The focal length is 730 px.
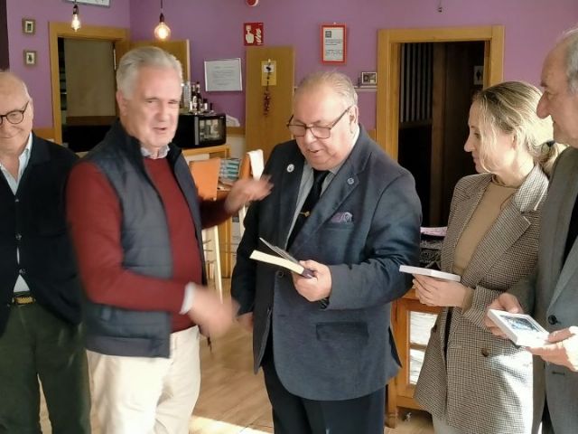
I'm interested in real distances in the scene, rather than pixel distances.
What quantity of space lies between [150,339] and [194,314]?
0.16 meters

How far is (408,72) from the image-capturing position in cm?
822

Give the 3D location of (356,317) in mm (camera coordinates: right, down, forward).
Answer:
(208, 312, 2248)

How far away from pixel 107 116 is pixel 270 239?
28.1ft

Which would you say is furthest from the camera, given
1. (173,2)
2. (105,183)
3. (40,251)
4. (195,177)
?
(173,2)

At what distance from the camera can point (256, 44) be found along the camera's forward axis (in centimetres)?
784

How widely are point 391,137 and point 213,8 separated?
2501 mm

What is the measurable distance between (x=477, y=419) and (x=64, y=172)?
1.66m

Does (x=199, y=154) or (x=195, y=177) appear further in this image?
(x=199, y=154)

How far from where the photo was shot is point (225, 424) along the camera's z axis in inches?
149

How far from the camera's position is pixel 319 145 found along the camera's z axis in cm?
222

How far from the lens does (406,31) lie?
709 centimetres

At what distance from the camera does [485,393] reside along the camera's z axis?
2.17 metres

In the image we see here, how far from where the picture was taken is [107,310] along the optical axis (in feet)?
6.95

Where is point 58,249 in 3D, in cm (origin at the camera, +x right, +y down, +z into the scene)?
(-83, 12, 262)

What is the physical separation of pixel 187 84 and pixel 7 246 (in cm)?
542

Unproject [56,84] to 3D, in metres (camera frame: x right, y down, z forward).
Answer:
(-2.50, -1.42, 7.80)

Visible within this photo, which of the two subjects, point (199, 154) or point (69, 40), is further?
point (69, 40)

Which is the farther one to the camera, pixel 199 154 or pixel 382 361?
pixel 199 154

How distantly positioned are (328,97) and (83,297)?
95 cm

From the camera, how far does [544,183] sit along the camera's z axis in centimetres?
211

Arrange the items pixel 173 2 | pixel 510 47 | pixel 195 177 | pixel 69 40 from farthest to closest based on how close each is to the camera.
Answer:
pixel 69 40, pixel 173 2, pixel 510 47, pixel 195 177

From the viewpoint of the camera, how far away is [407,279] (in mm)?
2275
